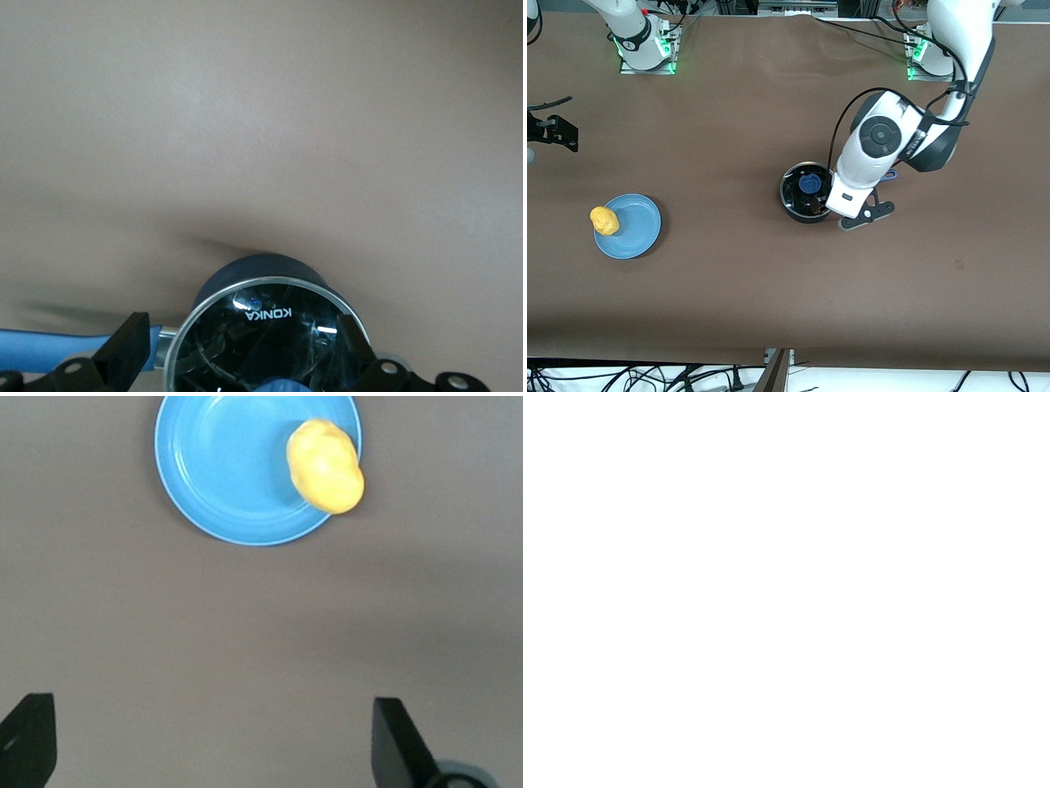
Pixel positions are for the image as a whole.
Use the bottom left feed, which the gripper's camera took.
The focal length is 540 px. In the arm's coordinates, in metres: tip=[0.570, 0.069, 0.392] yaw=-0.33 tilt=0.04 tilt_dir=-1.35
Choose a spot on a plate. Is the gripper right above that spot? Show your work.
Plate: at (232, 449)
Spot straight below the gripper: (231, 513)
Error right in the picture: about 0.002 m
Error up in the picture: about 0.064 m
Picture right, in the arm's axes = (cos(yaw), sin(yaw)) = (cos(-0.33), sin(-0.33)) = (0.946, -0.324)
Picture up, in the arm's axes = (-sin(yaw), cos(yaw)) = (0.324, 0.946)
Move = error right * picture right + error up * picture up = 0.002 * (0.946, -0.324) + 0.064 * (0.324, 0.946) = (0.023, 0.060) m
Target = tip + move = (0.570, 0.069) + (0.023, 0.060) = (0.593, 0.129) m
Length of the move = sqrt(0.023^2 + 0.060^2) = 0.064 m
Lined up (within 0.02 m)? 0.064 >= 0.02, so no
